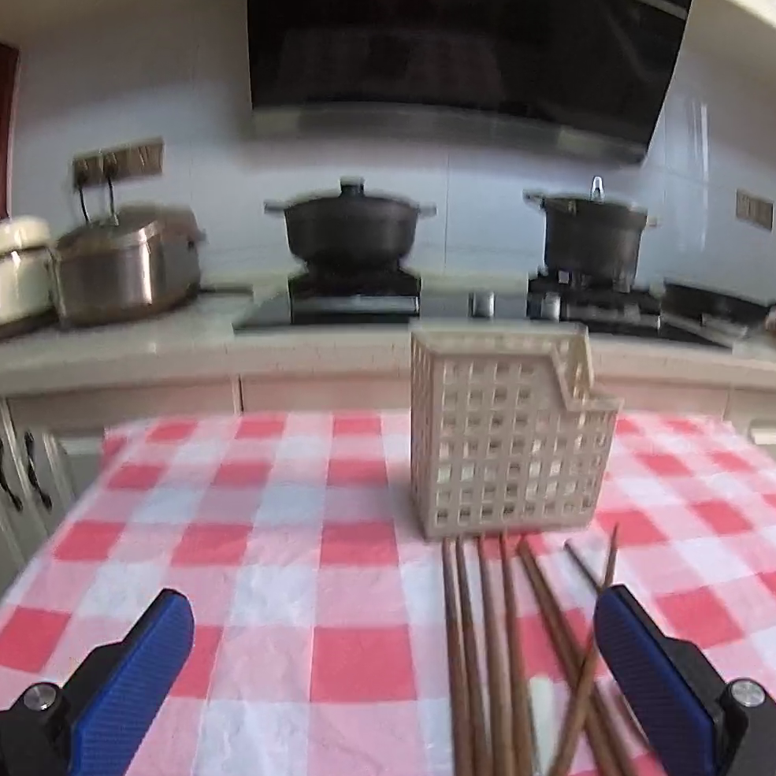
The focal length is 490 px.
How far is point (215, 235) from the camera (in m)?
1.010
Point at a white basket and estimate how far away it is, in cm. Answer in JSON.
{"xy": [513, 431], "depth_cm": 32.7}
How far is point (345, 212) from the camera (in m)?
0.688
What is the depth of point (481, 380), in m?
0.308
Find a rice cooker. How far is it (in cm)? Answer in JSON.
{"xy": [1, 264], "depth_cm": 64.3}
